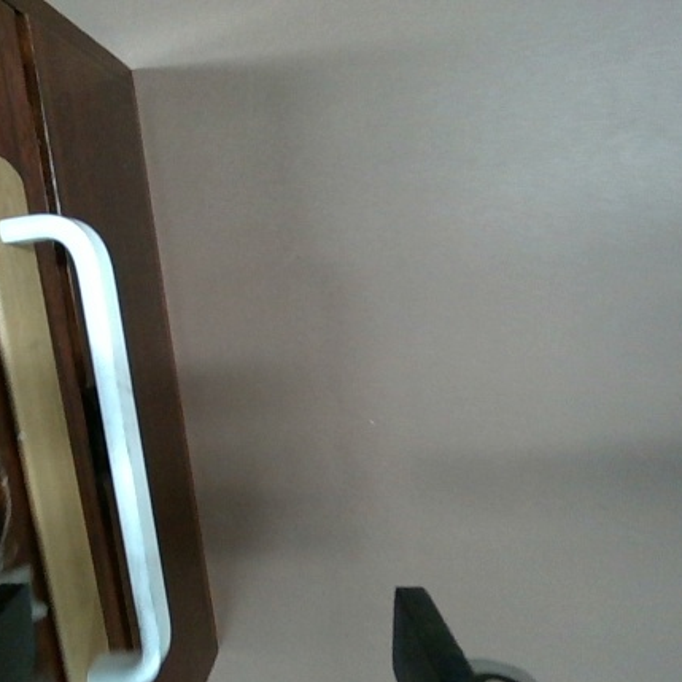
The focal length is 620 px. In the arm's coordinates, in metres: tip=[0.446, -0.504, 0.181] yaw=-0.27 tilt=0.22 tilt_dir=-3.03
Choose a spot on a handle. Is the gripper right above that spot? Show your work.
Handle: pixel (120, 445)
Where the gripper would land: (302, 440)
Error right in the image: about -0.043 m
Error up in the image: about 0.035 m
Image right, in the arm's axes = (cos(yaw), sin(yaw)) = (cos(-0.27), sin(-0.27)) = (0.964, -0.267)
Image up, in the arm's axes = (-sin(yaw), cos(yaw)) = (0.267, 0.964)
Move = error right * image right + error up * image up = -0.043 * (0.964, -0.267) + 0.035 * (0.267, 0.964) = (-0.032, 0.045) m
New position = tip + move = (0.446, -0.504) + (-0.032, 0.045) = (0.414, -0.459) m
Length of the move = sqrt((-0.032)^2 + 0.045^2) = 0.055 m
Lined up (within 0.02 m)? 0.055 >= 0.02, so no
